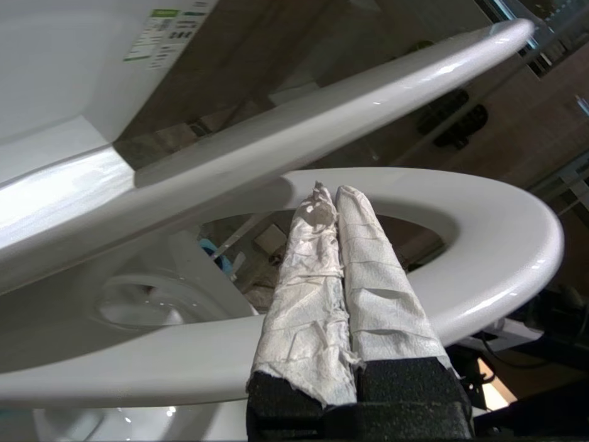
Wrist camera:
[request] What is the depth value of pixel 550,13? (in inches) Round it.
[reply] Estimated at 54 in.
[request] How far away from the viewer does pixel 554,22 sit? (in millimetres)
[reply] Looks like 1376 mm.
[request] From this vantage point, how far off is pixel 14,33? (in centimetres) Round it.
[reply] Roughly 30 cm from the viewpoint.
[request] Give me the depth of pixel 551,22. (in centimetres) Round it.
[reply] 138 cm from the camera.
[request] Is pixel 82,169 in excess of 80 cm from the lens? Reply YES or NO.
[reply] NO.
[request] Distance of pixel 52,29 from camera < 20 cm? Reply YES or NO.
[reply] NO.
